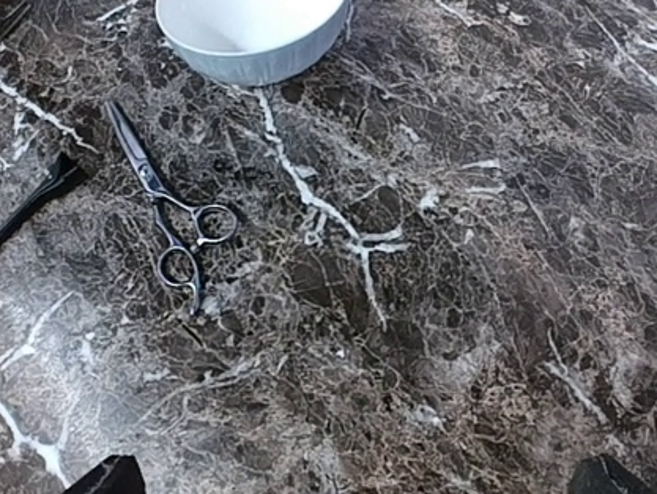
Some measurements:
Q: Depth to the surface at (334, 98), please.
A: about 337 mm
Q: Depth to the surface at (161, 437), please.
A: about 271 mm
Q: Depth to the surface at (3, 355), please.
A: about 293 mm
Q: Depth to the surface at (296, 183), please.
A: about 317 mm
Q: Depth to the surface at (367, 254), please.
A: about 298 mm
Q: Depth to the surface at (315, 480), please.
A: about 258 mm
